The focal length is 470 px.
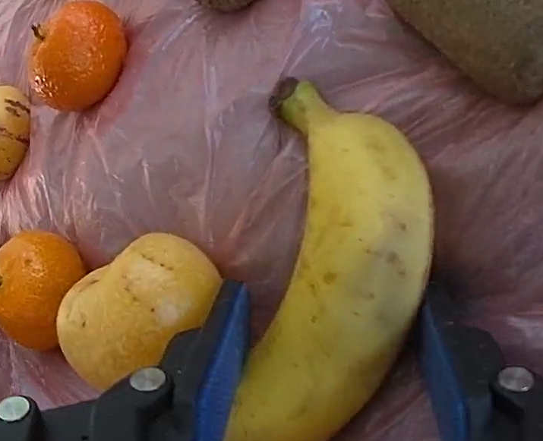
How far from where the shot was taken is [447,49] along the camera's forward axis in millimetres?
104

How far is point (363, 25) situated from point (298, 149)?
41 mm

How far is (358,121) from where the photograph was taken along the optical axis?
0.353 ft

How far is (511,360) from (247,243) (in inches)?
2.92

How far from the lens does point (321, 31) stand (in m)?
0.13

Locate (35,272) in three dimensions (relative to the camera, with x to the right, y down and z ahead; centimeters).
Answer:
(-8.4, 2.0, 15.1)

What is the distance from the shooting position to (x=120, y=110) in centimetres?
17.1

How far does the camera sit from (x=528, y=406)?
6.4 centimetres

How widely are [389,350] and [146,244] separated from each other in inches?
2.63

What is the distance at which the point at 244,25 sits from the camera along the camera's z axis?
0.485 ft

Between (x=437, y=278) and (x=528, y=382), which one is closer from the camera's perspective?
(x=528, y=382)

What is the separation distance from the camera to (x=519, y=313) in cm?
8.4

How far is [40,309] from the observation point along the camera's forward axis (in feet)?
0.49

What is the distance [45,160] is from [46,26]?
0.06 metres

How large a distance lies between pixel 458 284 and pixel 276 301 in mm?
47

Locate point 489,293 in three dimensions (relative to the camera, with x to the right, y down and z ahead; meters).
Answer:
(0.045, 0.016, 0.090)

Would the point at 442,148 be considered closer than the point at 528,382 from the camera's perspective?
No

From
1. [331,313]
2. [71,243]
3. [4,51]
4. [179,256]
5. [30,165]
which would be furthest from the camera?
[4,51]

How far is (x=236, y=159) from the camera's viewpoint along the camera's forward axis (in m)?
0.14

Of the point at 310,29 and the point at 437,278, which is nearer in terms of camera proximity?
the point at 437,278

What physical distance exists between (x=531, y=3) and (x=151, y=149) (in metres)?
0.12

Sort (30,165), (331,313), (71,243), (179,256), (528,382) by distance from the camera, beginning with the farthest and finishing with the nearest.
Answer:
(30,165) → (71,243) → (179,256) → (331,313) → (528,382)

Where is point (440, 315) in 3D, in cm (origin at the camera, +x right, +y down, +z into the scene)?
(3.4, 2.0, 9.1)
